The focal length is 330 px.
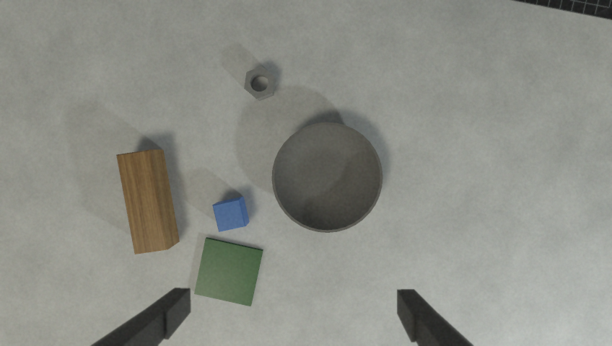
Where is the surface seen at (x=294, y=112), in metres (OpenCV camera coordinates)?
(-0.014, -0.072, 0.389)

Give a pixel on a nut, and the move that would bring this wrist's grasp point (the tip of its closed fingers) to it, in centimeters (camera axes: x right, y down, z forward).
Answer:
(254, 76), offset (-5.4, -15.8, 25.3)

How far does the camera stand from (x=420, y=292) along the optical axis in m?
0.40

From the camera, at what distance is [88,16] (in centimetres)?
38.5

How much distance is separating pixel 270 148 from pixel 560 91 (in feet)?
1.13

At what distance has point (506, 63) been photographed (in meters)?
0.38

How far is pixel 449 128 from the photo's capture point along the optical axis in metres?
0.39

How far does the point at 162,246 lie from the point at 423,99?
13.47 inches

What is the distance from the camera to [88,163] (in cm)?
39.7

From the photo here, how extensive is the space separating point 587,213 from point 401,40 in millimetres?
301

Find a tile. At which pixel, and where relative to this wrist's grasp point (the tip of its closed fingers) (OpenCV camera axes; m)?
(228, 272), offset (-0.089, 0.073, 0.276)

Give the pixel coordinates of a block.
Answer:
(231, 214)

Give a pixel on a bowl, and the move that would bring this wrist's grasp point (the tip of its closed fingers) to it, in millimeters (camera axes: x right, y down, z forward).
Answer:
[327, 177], offset (30, -42, 268)

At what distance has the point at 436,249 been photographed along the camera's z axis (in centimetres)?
39.7

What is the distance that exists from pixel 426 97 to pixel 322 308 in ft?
0.93

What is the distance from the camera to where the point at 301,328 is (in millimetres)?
406

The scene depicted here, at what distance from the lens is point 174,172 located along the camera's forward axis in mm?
396

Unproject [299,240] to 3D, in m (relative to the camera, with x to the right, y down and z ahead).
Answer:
(-0.008, 0.082, 0.399)
